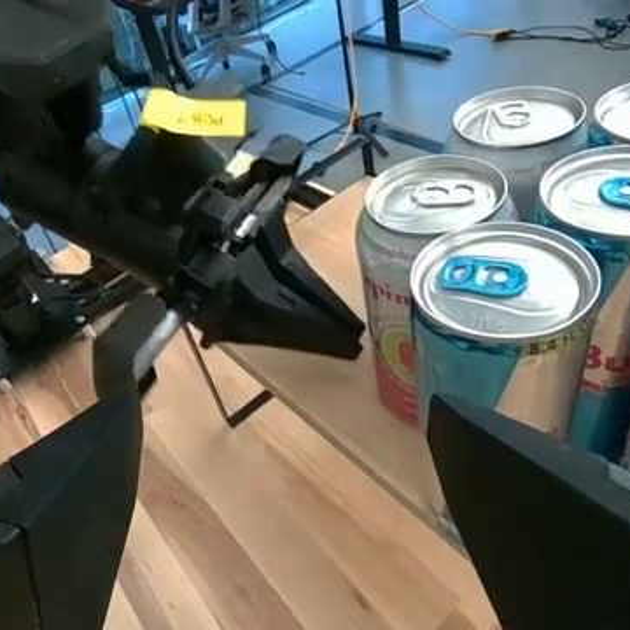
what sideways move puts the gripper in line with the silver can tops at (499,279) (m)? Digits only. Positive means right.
0.064
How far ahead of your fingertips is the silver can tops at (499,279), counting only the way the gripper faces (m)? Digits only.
0.066
